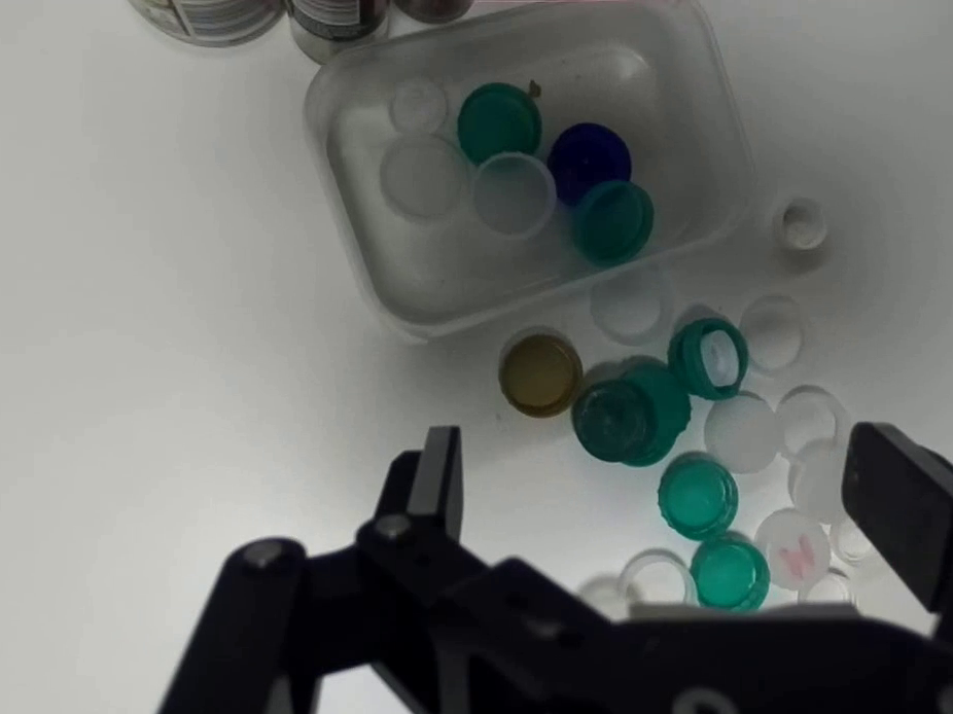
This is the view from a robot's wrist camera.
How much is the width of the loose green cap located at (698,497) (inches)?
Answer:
1.7 in.
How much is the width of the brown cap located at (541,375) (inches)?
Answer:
1.6 in.
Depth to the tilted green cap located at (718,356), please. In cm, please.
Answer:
34.5 cm.
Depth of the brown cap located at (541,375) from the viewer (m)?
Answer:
0.341 m.
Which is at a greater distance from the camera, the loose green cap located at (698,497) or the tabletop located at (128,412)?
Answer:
The loose green cap.
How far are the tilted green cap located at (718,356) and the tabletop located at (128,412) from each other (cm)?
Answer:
27.2 cm.
